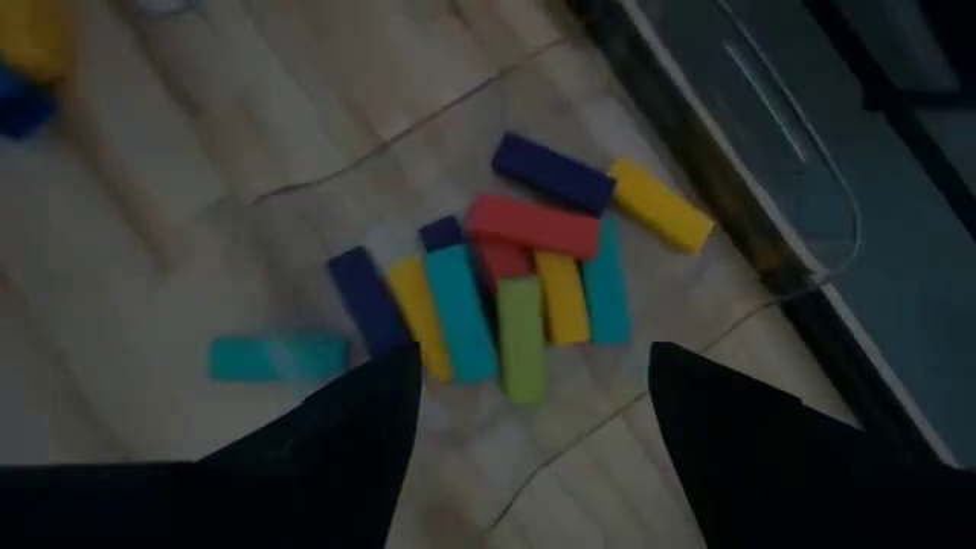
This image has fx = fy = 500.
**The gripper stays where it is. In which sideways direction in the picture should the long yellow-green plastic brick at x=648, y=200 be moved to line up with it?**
Left.

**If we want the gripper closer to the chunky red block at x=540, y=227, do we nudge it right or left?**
Right.

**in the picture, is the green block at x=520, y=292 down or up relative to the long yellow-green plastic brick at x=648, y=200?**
Down.

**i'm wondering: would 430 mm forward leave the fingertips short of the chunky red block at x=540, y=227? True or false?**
False.

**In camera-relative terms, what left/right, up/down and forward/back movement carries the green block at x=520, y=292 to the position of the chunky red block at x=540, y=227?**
Right by 12 mm, up by 37 mm, forward by 8 mm.

